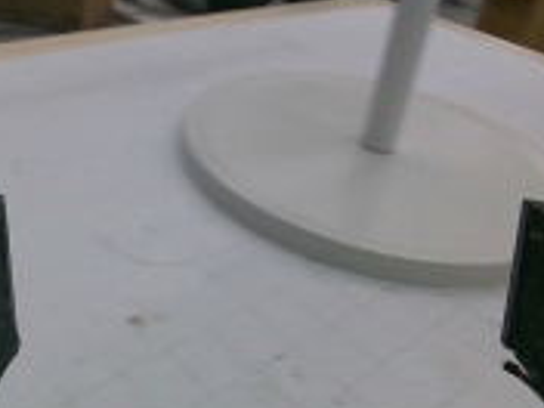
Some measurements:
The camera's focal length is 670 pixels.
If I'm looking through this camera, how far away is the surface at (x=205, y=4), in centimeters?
256 centimetres

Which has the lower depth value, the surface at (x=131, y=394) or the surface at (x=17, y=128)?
the surface at (x=131, y=394)

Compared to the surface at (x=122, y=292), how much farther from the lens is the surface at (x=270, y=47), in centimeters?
27 centimetres

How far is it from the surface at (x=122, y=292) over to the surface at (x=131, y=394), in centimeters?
5 centimetres

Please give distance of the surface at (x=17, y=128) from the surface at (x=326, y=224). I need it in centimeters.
17 centimetres

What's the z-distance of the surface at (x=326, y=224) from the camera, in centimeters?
29 centimetres

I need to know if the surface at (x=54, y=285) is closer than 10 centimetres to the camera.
no

